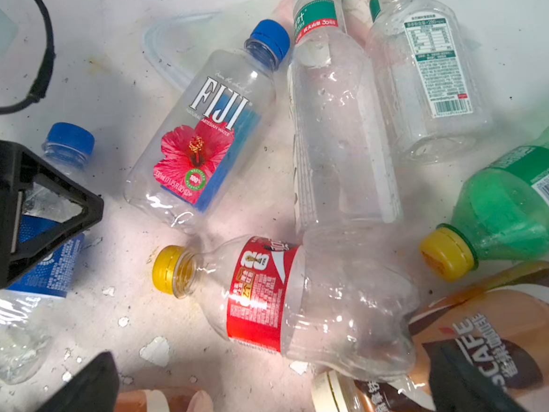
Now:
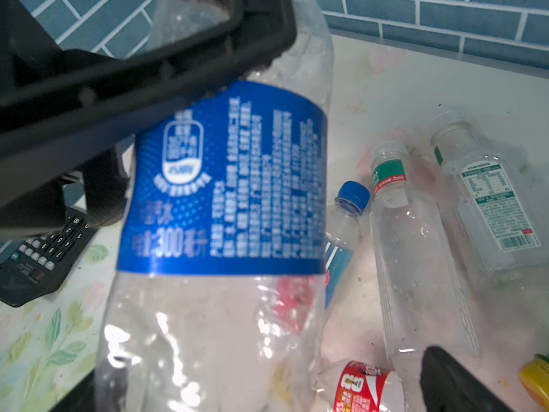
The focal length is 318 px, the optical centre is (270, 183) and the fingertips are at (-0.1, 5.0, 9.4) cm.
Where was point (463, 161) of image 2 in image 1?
[407, 10]
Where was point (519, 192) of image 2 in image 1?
[459, 53]
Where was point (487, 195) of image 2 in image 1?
[428, 52]
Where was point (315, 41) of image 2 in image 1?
out of view
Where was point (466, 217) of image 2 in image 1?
[401, 77]
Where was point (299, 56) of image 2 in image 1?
out of view
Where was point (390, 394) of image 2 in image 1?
[300, 270]
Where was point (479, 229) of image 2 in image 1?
[414, 90]
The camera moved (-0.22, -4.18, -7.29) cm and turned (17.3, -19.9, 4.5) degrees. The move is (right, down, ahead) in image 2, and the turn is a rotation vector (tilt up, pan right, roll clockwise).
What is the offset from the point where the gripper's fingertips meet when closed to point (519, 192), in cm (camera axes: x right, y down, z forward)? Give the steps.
Match in image 1: (459, 53)
Lens distortion: small
Without the rotation = (459, 53) rotated by (-17.3, 19.9, -4.5) degrees = (613, 111)
Parallax in x = 613 - 519 = 94 px
Pixels from centre = 613 - 270 = 343 px
Depth = (focal length * move right - pixels from centre * move ahead) / parallax = (318 * (-0.22) - 343 * (-7.29)) / 94 = (-69.96 - (-2500.47)) / 94 = 2430.51 / 94 = 25.9 cm
Right of the camera ≈ 20.2 cm
Down from the camera ≈ 0.6 cm
Offset = (right, down, depth) - fingertips = (20.2, 0.6, 25.9) - (-0.1, 5.0, 9.4) = (20.3, -4.4, 16.5) cm
Is that point where the fingertips would close? no
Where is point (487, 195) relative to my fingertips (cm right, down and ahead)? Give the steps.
Match in image 1: (428, 52)
Lens distortion: small
Without the rotation = (428, 52) rotated by (-17.3, 19.9, -4.5) degrees = (566, 117)
Parallax in x = 566 - 487 = 79 px
Pixels from centre = 566 - 270 = 296 px
Depth = (focal length * move right - pixels from centre * move ahead) / parallax = (318 * (-0.22) - 296 * (-7.29)) / 79 = (-69.96 - (-2157.84)) / 79 = 2087.88 / 79 = 26.4 cm
Right of the camera = (x - centre x) * depth / focal length = (487 - 270) * 26.4 / 318 = 18.0 cm
Down from the camera = (y - centre y) * depth / focal length = (195 - 183) * 26.4 / 318 = 1.0 cm
Offset = (right, down, depth) - fingertips = (18.0, 1.0, 26.4) - (-0.1, 5.0, 9.4) = (18.1, -4.0, 17.0) cm
Is that point where the fingertips would close? no
